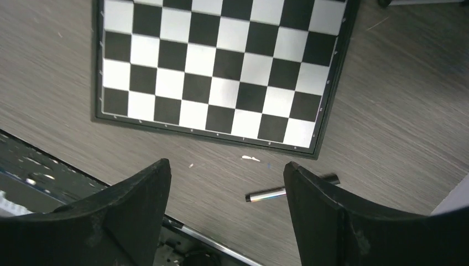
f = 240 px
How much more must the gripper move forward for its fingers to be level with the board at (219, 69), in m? 0.178
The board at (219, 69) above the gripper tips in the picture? yes
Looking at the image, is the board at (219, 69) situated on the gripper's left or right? left
